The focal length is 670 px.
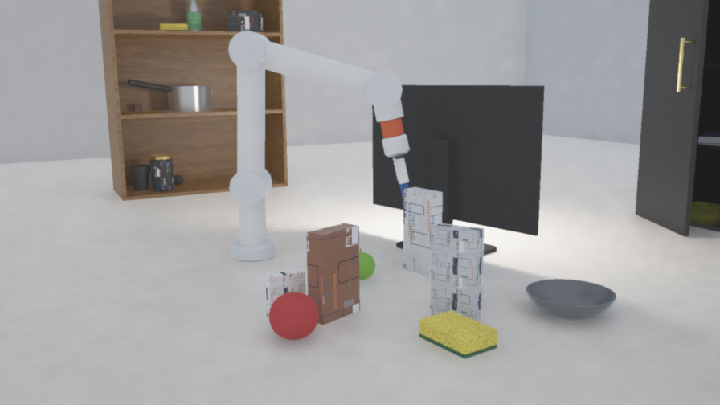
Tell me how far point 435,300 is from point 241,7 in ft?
6.437

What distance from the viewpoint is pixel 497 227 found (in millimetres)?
1578

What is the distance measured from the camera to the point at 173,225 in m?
2.018

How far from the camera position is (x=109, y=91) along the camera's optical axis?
8.158 ft

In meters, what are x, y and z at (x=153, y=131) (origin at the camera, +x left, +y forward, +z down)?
(0.836, 2.709, -0.289)

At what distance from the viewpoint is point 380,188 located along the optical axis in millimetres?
1863

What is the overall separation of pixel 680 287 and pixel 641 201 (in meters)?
0.716

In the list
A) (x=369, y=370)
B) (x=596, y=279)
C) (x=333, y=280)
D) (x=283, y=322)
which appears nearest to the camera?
(x=369, y=370)

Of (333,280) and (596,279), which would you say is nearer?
(333,280)

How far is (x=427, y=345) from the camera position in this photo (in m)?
1.100

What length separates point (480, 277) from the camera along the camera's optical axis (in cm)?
119.0

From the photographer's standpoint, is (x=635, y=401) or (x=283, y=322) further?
(x=283, y=322)

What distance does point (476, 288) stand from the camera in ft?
3.862

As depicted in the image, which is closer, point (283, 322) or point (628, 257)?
point (283, 322)

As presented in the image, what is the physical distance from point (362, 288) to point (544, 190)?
4.517ft

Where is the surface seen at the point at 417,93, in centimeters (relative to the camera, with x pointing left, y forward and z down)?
(-14.7, 171.2, -27.9)

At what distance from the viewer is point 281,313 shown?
1.098 metres

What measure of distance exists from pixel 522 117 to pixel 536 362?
63.4 cm

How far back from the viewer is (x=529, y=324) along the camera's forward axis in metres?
1.191

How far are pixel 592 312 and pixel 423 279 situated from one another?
0.396 metres

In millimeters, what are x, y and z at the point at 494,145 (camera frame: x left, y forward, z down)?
(-313, 1553, -132)

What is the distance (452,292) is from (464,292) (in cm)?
2.3

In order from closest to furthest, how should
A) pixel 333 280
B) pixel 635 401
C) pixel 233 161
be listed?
pixel 635 401, pixel 333 280, pixel 233 161
